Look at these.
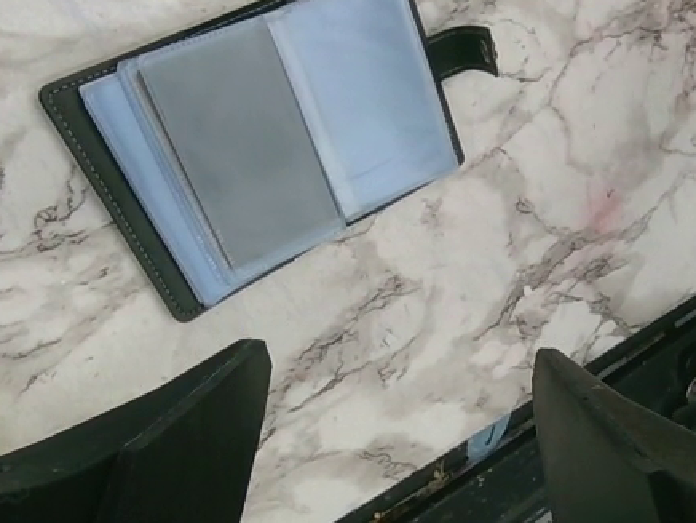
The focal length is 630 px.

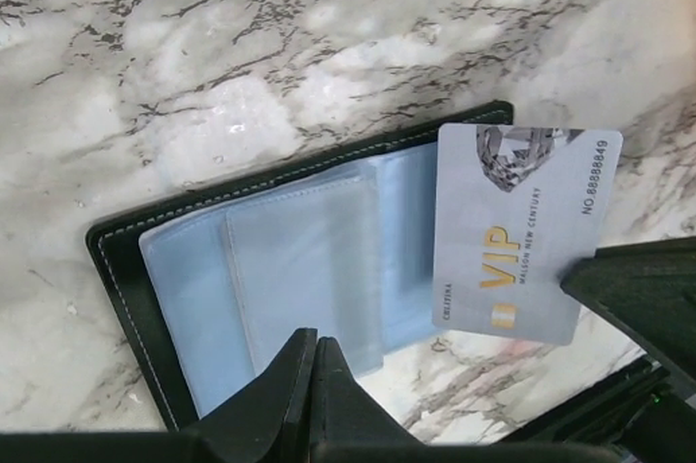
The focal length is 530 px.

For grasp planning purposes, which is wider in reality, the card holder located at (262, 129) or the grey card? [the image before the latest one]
The card holder
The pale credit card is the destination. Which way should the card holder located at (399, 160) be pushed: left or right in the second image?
Right
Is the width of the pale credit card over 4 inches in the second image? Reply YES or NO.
NO
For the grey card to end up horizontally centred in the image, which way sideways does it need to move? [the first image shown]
Right
